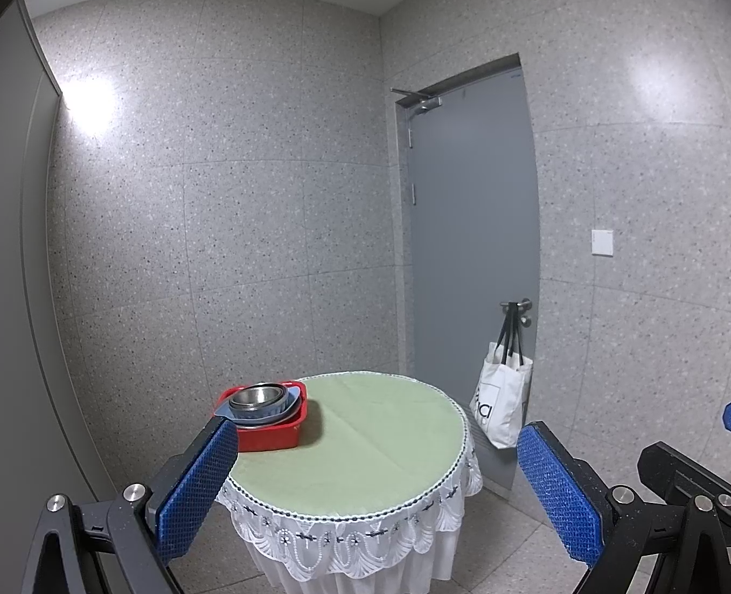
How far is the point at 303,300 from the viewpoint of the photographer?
1697 mm

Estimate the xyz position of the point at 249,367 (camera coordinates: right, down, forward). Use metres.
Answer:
(-0.566, 0.334, 1.541)

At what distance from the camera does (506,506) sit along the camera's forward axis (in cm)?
141.7

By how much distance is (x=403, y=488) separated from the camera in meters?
0.540

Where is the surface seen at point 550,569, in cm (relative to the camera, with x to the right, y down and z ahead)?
(82.9, 119.8, 95.8)

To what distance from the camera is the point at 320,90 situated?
157.3 cm

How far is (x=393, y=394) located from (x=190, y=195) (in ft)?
3.774

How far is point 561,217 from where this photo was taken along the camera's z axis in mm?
1230

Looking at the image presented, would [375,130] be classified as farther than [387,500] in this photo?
Yes

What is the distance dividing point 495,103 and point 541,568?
222.1 centimetres

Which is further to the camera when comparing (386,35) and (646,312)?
(386,35)

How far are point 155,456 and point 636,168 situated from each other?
95.17 inches

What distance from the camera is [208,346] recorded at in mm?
1399

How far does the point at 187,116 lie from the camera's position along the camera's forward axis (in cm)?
117.7

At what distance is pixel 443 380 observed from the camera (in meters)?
1.998

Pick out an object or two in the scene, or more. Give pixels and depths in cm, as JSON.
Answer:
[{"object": "small round table", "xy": [370, 450], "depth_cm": 64.6}, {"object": "grey door", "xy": [472, 251], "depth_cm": 170.2}, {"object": "red plastic basin", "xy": [273, 432], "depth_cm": 66.1}, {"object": "white tote bag", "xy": [502, 402], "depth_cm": 145.0}, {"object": "metal bowl", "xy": [258, 396], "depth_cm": 75.9}]

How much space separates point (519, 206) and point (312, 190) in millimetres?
1020

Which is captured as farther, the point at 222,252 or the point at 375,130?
the point at 375,130
